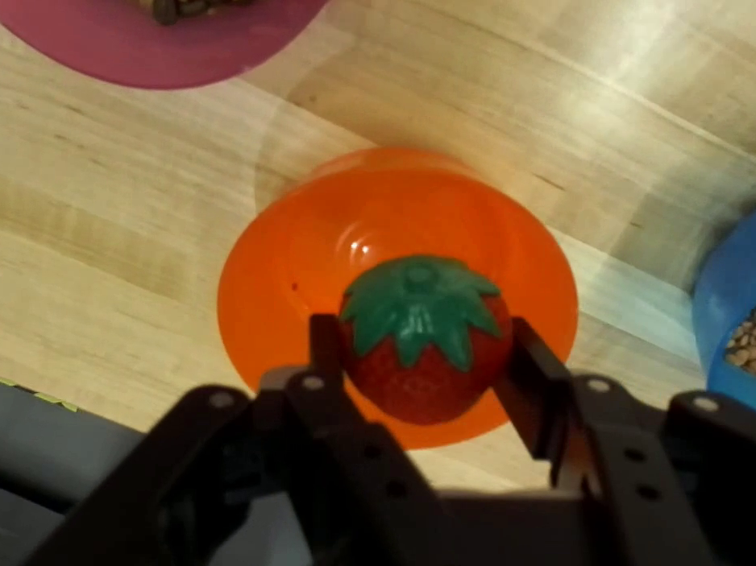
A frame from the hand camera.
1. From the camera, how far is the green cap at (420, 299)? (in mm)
139 mm
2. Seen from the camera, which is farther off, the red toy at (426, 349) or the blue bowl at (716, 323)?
the blue bowl
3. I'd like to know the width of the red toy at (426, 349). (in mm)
39 mm
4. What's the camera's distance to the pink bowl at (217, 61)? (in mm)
174 mm
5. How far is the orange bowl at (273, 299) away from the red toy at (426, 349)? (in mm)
115 mm
